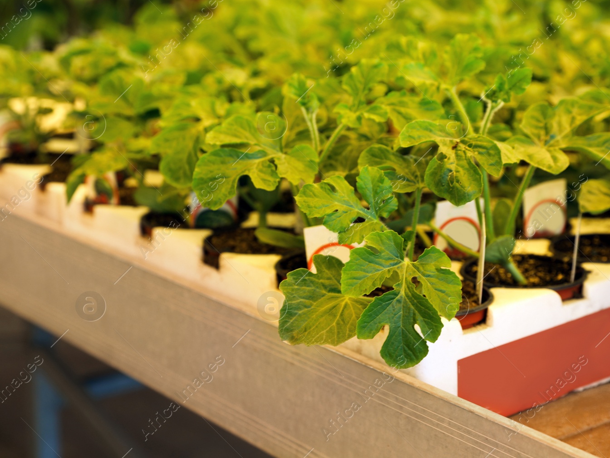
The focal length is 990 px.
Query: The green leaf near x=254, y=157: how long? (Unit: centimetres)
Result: around 8.6 cm
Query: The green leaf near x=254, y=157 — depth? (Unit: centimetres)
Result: About 73.6 cm from the camera.
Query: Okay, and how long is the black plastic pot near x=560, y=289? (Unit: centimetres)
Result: Around 9.6 cm long.
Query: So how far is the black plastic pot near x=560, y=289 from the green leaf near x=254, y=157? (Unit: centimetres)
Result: About 25.4 cm apart.
